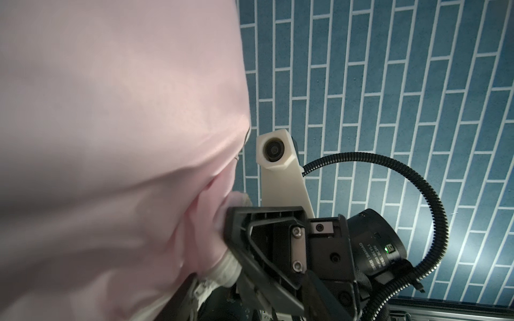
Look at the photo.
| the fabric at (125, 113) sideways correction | 0.035 m to the left |
